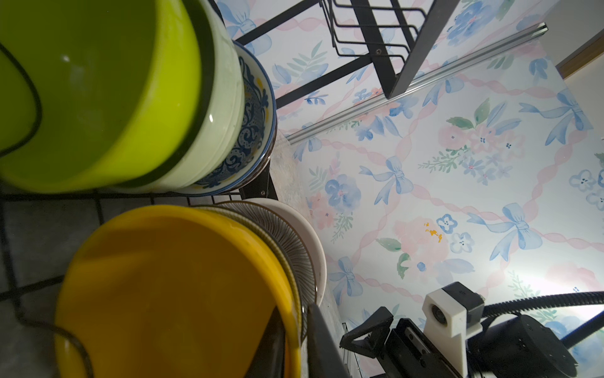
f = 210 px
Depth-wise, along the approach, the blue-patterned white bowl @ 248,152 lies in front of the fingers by 9.0 cm.
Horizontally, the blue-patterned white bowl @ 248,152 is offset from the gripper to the left.
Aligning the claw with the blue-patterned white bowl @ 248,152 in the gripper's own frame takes 3.6 cm to the left and 4.2 cm up.
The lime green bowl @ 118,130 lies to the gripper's left.
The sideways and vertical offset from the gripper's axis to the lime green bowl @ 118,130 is 6.3 cm to the left and 7.3 cm up.
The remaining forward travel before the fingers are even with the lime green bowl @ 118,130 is 1.3 cm.
